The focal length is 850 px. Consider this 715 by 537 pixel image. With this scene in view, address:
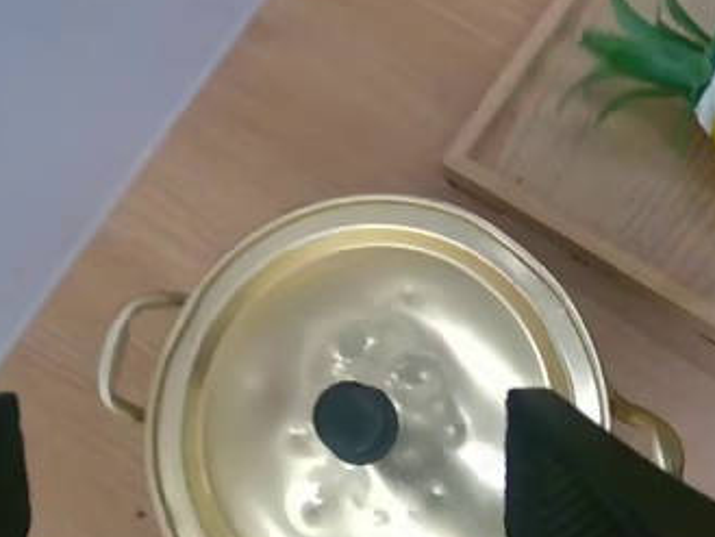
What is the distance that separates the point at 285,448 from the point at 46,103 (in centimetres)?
18.8

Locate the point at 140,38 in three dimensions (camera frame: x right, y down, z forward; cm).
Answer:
(-10.4, -11.0, 39.5)

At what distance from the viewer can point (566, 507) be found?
93mm

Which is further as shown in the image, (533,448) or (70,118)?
(70,118)

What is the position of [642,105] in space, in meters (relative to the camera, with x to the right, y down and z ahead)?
(0.127, -0.073, 0.372)

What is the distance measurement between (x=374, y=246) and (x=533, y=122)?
0.364ft

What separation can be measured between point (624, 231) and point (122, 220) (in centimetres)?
25.3

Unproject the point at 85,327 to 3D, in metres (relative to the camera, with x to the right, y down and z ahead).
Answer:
(-0.140, 0.030, 0.436)

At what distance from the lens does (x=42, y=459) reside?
426 mm

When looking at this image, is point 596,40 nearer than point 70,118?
Yes

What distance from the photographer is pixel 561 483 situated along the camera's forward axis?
9.5 centimetres

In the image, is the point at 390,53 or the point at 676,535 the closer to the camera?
the point at 676,535

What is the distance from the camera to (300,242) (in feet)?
1.083

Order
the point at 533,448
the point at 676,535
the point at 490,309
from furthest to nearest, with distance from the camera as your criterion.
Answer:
the point at 490,309, the point at 533,448, the point at 676,535

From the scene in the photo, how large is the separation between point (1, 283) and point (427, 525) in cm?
24.5

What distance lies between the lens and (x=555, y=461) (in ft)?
0.322

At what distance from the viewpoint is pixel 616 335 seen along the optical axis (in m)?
0.363

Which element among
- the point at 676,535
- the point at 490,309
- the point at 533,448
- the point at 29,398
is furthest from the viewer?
the point at 29,398

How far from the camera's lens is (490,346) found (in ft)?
0.997

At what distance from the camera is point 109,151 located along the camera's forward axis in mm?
424

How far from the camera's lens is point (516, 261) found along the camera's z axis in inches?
12.07

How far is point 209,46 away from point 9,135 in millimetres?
121

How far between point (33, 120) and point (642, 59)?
26.0 cm
